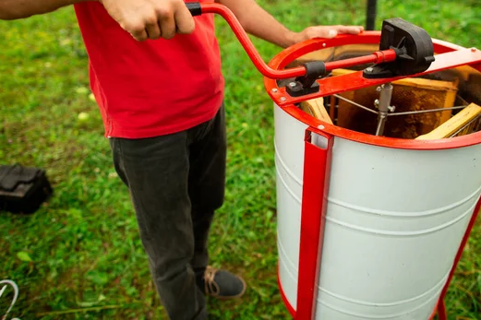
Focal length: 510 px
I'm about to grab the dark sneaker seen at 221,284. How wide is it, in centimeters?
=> about 8.6 cm
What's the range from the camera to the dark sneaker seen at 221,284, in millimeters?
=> about 1605 mm
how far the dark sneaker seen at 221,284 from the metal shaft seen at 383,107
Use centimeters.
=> about 80.0 cm
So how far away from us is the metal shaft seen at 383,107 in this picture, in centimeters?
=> about 117.1 cm
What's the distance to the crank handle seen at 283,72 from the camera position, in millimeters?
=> about 939 mm
